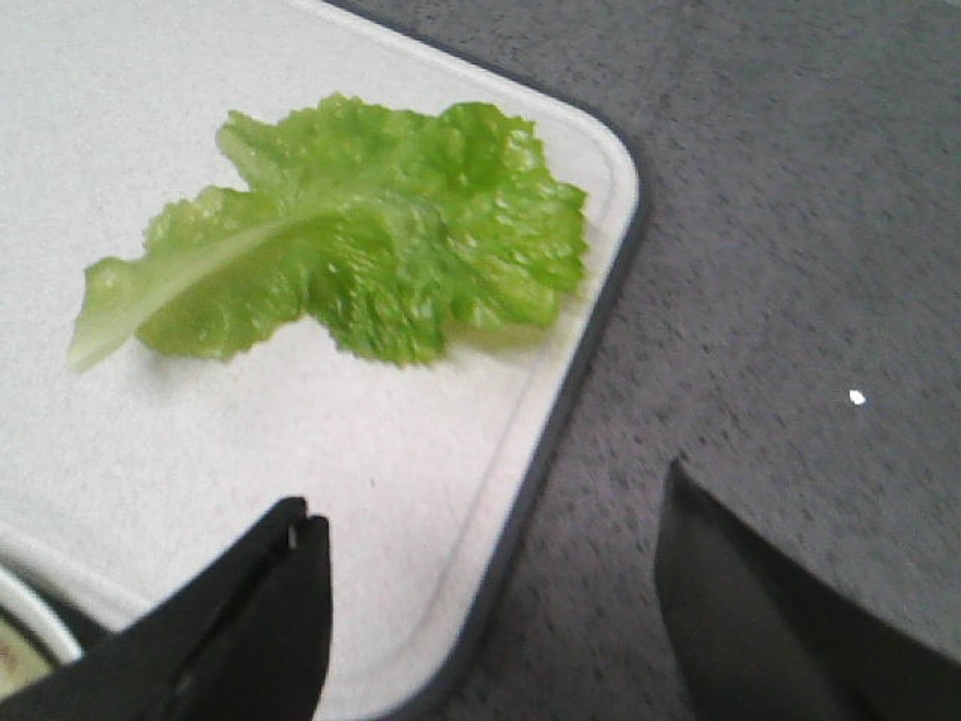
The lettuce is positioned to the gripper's left.
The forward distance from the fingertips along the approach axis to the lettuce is 13.2 centimetres.
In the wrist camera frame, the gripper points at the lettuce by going up.
